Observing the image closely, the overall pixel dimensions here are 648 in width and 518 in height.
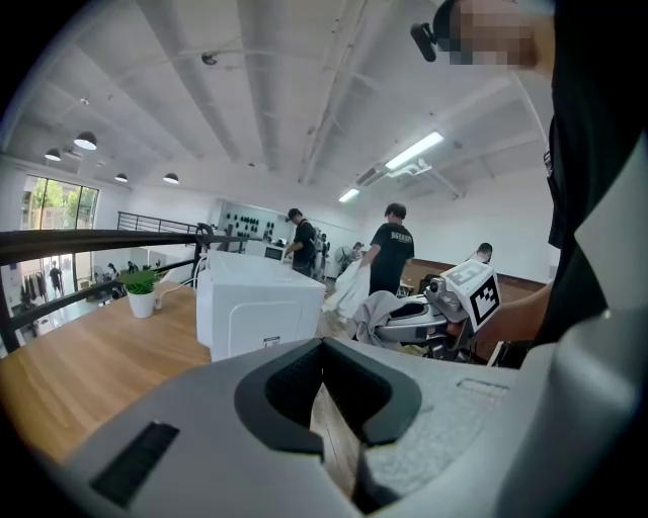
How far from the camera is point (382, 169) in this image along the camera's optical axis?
99.00 inches

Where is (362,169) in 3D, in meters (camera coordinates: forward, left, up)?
(3.626, -1.034, 2.381)

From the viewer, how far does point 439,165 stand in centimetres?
217.6

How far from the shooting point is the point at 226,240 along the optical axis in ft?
5.466

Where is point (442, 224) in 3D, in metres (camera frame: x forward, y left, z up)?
(2.800, -2.592, 0.778)

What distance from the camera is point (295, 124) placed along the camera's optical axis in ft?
8.499

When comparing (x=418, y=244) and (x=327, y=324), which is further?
(x=418, y=244)

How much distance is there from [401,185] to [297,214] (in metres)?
2.927

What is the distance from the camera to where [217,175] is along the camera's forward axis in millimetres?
4119

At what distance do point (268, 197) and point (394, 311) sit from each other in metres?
5.358

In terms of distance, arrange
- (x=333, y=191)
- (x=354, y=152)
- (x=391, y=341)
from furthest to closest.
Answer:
1. (x=333, y=191)
2. (x=354, y=152)
3. (x=391, y=341)

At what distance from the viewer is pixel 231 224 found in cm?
459.8

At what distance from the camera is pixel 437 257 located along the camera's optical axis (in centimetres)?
280.2

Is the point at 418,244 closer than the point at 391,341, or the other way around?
the point at 391,341

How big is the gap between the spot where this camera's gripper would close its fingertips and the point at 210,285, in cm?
28.7

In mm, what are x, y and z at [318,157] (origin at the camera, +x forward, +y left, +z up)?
(3477, 131, 2614)

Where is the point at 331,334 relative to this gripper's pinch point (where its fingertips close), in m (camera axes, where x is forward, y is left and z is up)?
(1.971, -0.107, -1.025)

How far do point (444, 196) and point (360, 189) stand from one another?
201.7cm

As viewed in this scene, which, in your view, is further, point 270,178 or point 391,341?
point 270,178

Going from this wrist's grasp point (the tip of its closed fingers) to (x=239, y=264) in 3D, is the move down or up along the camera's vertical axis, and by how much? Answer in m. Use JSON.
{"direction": "up", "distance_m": 0.037}

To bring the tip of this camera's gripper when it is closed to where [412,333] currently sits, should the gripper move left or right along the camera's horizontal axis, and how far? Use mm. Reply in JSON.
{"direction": "right", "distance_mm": 120}

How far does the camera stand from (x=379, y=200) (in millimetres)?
4875

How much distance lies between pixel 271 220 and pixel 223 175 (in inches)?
90.09

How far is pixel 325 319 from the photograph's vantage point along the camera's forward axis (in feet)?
8.288

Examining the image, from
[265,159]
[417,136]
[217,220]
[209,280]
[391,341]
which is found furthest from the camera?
[217,220]

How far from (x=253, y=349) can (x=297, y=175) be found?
555.6cm

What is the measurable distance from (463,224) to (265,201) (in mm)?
5355
